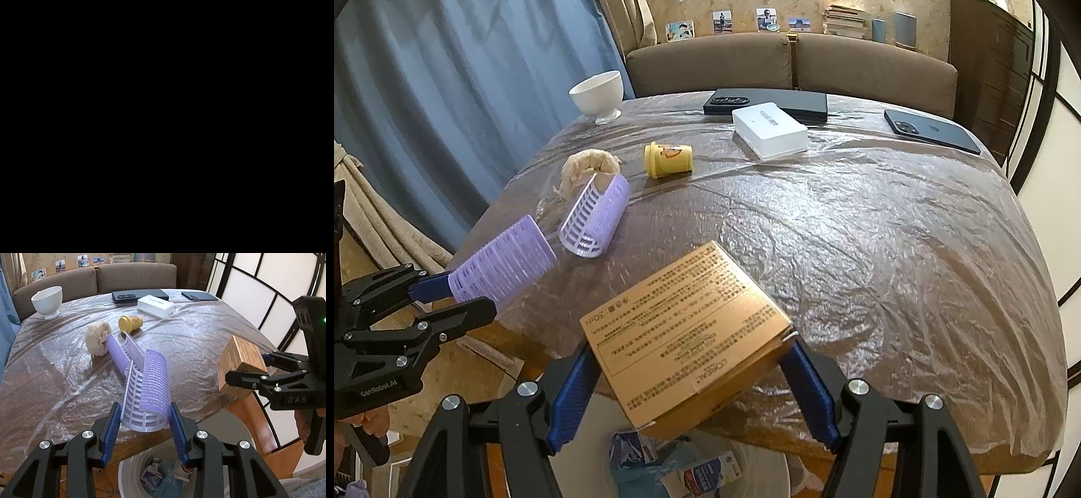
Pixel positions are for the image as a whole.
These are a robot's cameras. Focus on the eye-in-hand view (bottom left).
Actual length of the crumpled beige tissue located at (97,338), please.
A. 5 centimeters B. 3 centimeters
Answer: A
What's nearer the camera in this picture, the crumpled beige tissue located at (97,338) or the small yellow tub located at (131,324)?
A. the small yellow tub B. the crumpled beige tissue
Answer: B
